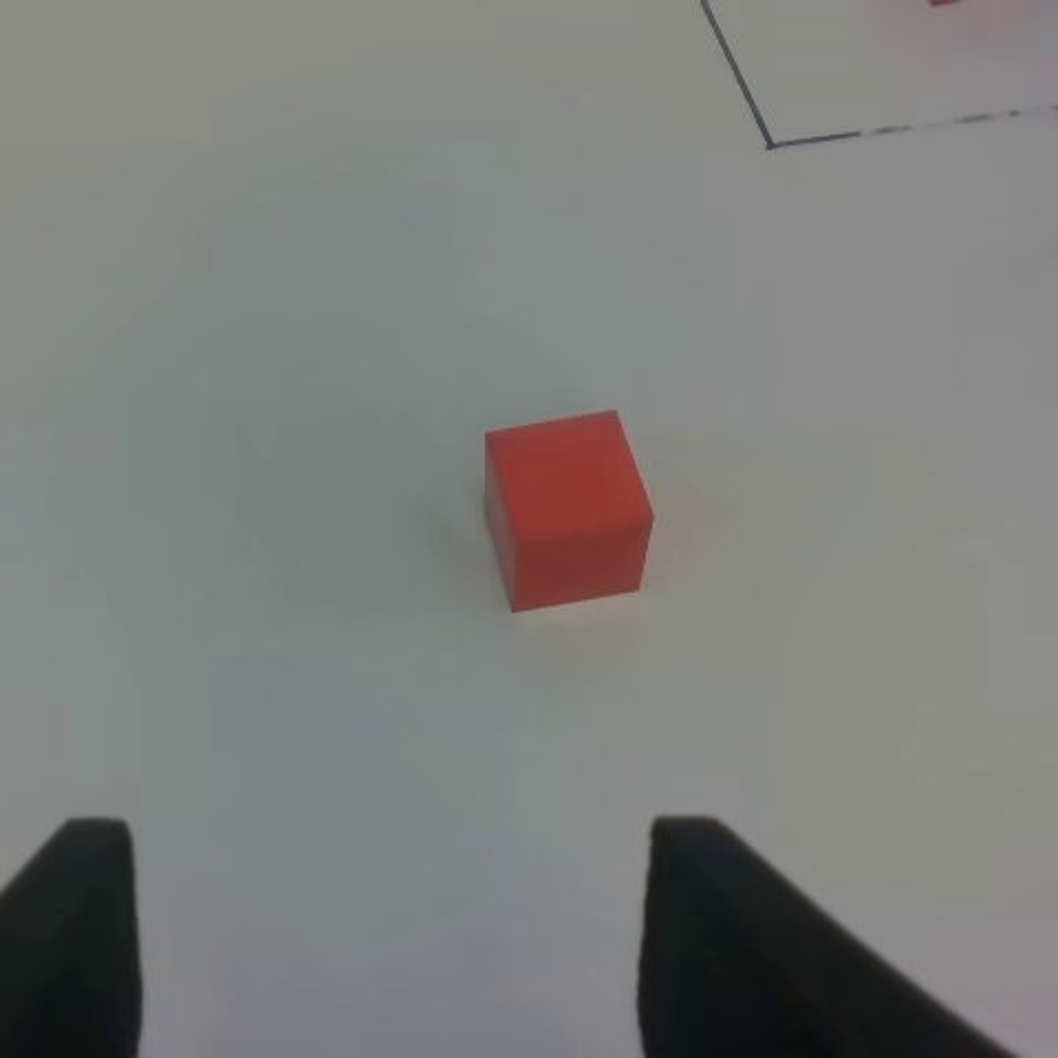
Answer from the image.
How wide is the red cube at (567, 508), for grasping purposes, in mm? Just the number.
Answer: 48
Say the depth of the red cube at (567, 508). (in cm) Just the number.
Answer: 36.3
